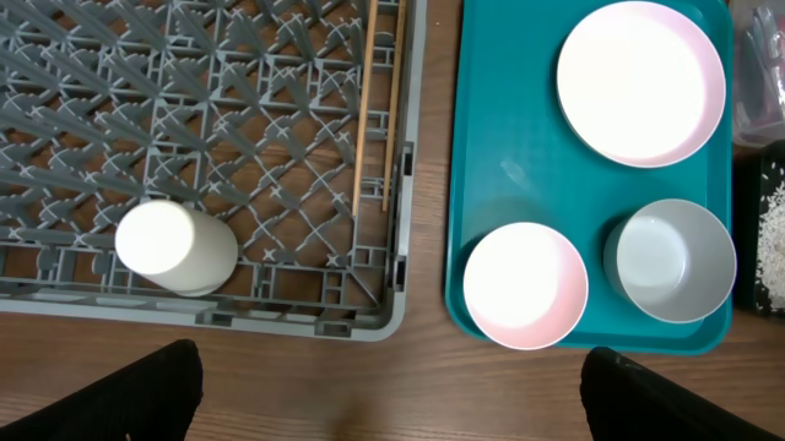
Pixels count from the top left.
If you want to line up with the small white cup, is it a left or a right move? Reply in plain English.

Compared with the jaws, the small white cup is off to the left.

How much more must the gripper move forward for its fingers to be level with the small white cup? (Unit: m) Reply in plain English.

Looking down the gripper's axis, the fingertips are behind the small white cup by 0.180 m.

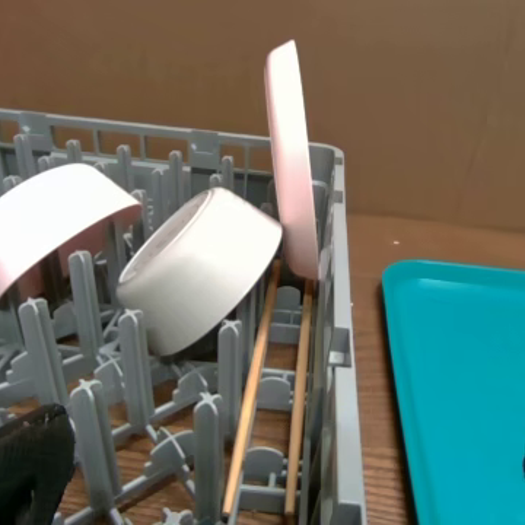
If you want to line up with the chopsticks near (253, 382), is it a left or a right move? Reply in plain English.

Compared with the jaws, the chopsticks near (253, 382) is off to the left.

How much more must the gripper move forward for its fingers to be level with the chopsticks near (253, 382)? (Unit: m) Reply in plain English.

Looking down the gripper's axis, the fingertips are behind the chopsticks near (253, 382) by 0.168 m.

